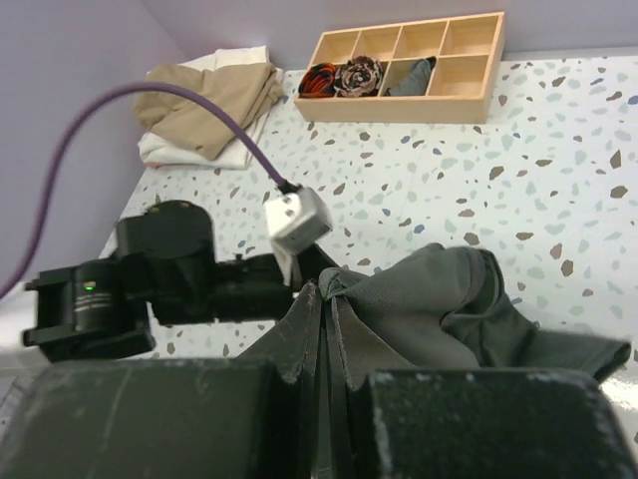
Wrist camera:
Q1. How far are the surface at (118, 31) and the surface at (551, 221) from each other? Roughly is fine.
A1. 0.87 meters

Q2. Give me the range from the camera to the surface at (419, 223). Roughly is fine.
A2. 0.55 meters

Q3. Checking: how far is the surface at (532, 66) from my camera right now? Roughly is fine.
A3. 0.57 meters

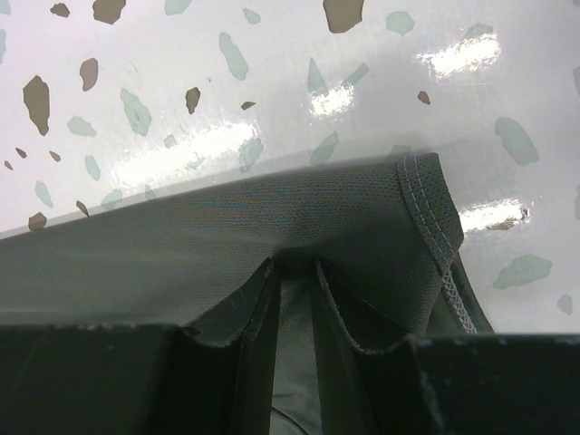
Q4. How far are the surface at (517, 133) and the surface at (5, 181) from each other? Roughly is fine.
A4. 0.23 meters

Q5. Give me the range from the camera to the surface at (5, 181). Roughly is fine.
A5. 0.18 meters

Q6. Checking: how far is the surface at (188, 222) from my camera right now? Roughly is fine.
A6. 0.15 meters

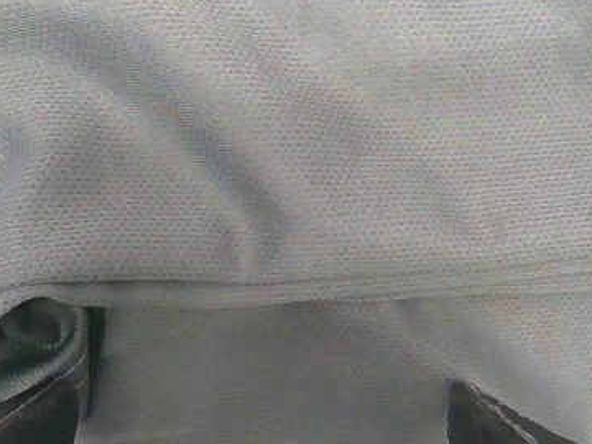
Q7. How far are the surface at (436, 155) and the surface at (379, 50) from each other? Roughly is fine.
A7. 0.03 meters

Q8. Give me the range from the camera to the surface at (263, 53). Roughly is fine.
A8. 0.14 meters

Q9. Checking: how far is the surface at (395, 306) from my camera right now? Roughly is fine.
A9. 0.15 meters

